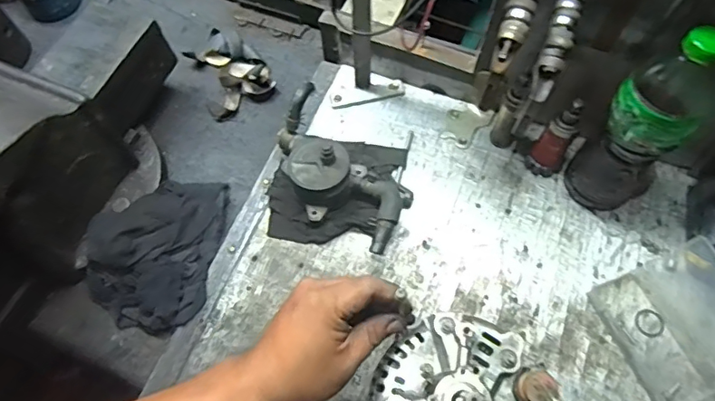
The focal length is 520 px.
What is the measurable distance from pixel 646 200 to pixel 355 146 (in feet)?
1.25

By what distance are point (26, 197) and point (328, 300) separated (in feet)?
1.18

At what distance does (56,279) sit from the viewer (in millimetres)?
646

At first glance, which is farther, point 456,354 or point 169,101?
point 169,101

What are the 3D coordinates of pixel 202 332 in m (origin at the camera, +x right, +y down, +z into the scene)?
(-0.186, 0.157, 0.630)

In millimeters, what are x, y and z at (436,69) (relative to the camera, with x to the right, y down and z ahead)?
(109, -185, 726)

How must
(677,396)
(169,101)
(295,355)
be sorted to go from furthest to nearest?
(169,101), (677,396), (295,355)

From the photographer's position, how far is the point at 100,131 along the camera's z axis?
2.026 ft

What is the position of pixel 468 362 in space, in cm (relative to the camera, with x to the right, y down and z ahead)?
(8.6, 12.6, 42.0)

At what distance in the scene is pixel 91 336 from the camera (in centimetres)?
64.4

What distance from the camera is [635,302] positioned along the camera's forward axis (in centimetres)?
63.4

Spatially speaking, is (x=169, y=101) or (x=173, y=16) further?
(x=173, y=16)

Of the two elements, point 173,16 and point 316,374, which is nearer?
point 316,374

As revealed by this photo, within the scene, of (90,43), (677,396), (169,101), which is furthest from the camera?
(169,101)

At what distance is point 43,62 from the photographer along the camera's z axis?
0.65 metres

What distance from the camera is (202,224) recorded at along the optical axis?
2.257 ft

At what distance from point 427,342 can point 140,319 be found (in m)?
0.38

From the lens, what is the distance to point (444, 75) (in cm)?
72.8

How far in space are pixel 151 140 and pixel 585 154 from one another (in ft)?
1.93

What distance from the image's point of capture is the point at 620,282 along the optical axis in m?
0.64

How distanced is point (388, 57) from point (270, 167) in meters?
0.23

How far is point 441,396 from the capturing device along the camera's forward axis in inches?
16.13

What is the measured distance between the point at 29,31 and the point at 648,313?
3.306 ft
